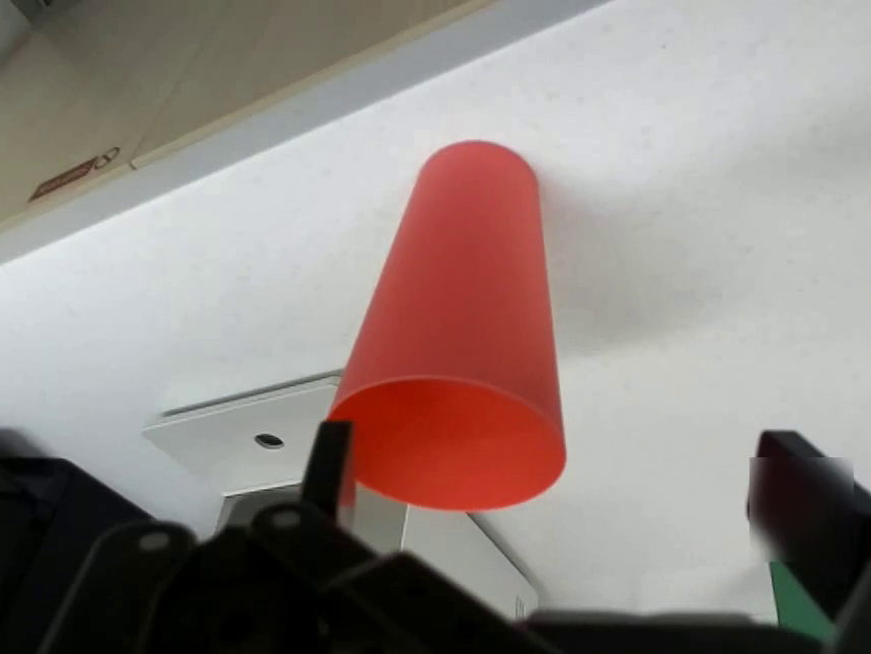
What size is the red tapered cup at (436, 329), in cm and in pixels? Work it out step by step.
Real size: about 15.2 cm
Opposite edges: (421, 171), (455, 509)
Apparent size = sqrt((455 - 421)^2 + (509 - 171)^2) = 340 px
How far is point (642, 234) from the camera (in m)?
0.367
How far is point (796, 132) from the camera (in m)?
0.314
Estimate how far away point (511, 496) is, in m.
0.288
